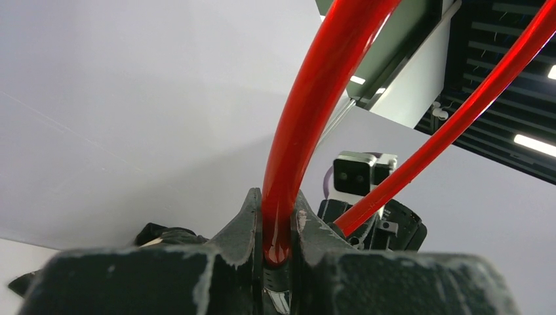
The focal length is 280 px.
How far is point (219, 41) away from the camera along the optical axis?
708 mm

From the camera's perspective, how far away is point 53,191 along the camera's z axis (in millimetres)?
598

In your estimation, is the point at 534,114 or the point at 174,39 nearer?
the point at 174,39

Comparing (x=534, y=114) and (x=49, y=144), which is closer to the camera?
(x=49, y=144)

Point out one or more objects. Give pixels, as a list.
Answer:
- cable (289, 170)

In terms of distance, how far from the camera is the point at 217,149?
862 millimetres

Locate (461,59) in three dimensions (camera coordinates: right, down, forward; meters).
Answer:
(1.294, -0.717, 2.031)

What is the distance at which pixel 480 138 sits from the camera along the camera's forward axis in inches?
101.22

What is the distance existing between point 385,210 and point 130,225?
692 mm

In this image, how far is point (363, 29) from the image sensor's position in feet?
0.227

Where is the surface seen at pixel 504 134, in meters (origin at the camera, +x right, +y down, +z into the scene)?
(1.861, -0.204, 2.349)

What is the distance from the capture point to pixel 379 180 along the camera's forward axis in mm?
298

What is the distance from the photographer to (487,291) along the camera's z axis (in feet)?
0.104

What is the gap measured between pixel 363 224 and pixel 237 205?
32.53 inches

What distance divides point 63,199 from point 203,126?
36.1cm

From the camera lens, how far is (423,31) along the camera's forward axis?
1.702m

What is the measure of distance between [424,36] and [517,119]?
3.737ft

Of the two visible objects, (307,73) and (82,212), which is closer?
(307,73)
